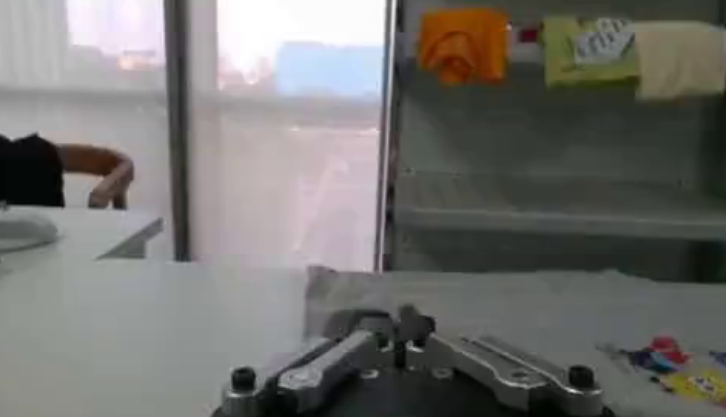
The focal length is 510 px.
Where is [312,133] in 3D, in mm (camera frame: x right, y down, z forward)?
(-172, -255, 1715)

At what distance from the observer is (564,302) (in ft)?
1.73

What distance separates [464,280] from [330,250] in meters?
1.25

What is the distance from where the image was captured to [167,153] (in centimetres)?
176.9

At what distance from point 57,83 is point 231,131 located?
62.4 centimetres

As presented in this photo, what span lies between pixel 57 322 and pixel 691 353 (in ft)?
1.80

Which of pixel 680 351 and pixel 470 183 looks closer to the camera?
pixel 680 351

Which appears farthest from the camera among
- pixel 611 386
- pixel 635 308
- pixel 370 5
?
pixel 370 5

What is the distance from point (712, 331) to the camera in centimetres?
47.7

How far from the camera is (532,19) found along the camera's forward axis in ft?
4.67

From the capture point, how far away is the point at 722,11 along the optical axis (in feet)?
4.54

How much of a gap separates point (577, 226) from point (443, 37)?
50.9 centimetres

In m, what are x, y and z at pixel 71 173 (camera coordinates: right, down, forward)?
(-0.941, -0.115, 1.636)

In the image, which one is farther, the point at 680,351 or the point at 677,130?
the point at 677,130

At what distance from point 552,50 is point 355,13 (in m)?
0.77

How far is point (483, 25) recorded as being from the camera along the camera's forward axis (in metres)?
1.04

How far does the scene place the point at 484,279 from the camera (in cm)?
57.8

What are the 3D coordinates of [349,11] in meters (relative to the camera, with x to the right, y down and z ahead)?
(-0.045, -0.634, 1.620)

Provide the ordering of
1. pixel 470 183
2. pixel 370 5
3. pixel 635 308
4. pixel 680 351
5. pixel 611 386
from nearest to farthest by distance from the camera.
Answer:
pixel 611 386 → pixel 680 351 → pixel 635 308 → pixel 470 183 → pixel 370 5

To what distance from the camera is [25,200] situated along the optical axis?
150.5cm

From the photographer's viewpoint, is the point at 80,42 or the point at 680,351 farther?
the point at 80,42

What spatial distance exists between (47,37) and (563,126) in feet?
5.58

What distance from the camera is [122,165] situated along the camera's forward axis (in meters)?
1.44
